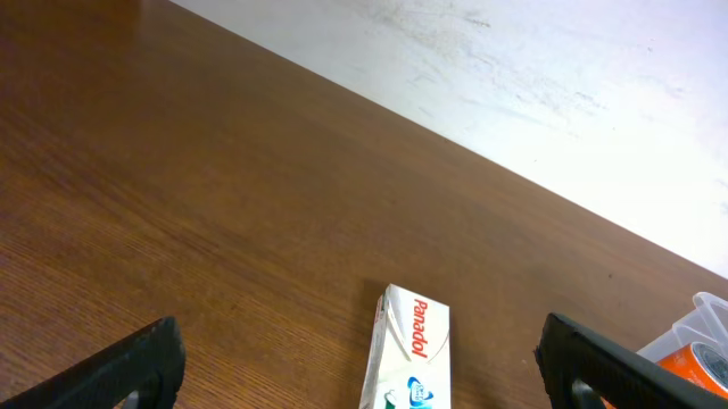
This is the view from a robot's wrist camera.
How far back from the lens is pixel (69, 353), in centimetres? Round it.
It's roughly 20 centimetres from the lens.

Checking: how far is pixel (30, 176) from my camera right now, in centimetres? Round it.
The depth is 27 centimetres.

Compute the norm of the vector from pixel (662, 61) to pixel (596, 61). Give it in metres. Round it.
Roughly 0.07 metres in a straight line.

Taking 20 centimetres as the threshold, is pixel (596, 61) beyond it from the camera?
Yep

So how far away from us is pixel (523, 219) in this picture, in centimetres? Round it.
Roughly 49 centimetres.

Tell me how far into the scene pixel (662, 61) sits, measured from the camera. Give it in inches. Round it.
The camera is 18 inches from pixel (662, 61).

